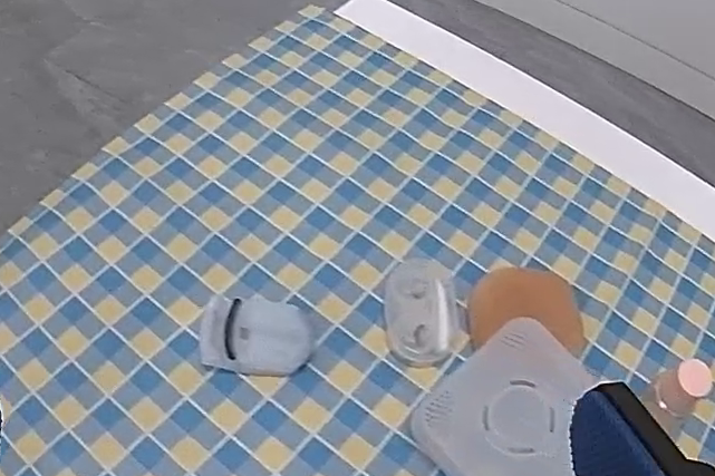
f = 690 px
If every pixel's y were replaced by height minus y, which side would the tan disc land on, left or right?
right
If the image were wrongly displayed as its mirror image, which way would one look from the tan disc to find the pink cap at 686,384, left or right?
left
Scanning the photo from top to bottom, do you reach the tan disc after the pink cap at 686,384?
no
